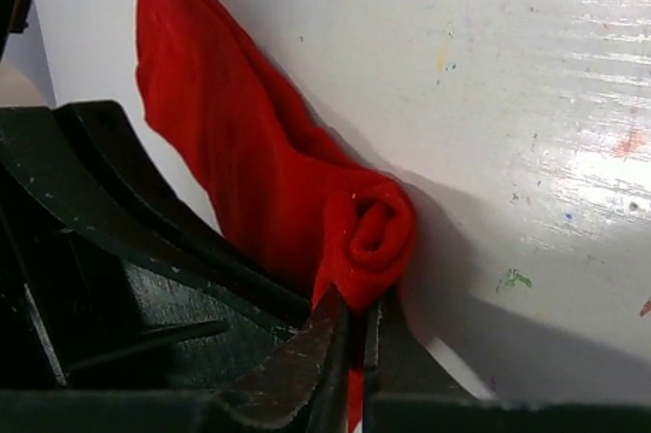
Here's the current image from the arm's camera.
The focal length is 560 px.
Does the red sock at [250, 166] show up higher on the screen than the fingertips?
yes
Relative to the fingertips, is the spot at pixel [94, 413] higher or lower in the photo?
lower
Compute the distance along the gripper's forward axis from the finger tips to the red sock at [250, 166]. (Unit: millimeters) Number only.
53
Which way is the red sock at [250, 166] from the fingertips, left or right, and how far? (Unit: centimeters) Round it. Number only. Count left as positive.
+4
